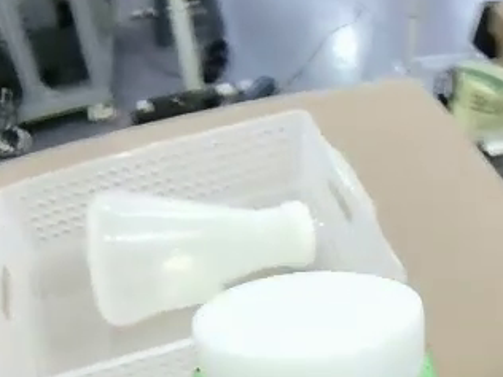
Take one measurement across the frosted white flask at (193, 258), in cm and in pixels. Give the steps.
Real size ~ 16.9 cm
Endpoints: (88, 258), (314, 258)
Size in pixels = 314 - 88 = 226 px
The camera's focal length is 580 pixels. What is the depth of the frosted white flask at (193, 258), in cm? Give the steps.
Depth = focal length * real size / size in pixels = 580 * 16.9 / 226 = 43.4 cm
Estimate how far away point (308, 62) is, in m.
2.422
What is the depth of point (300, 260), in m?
0.442
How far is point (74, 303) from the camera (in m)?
0.461
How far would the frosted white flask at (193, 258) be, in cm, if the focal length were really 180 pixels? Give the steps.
Depth = focal length * real size / size in pixels = 180 * 16.9 / 226 = 13.5 cm
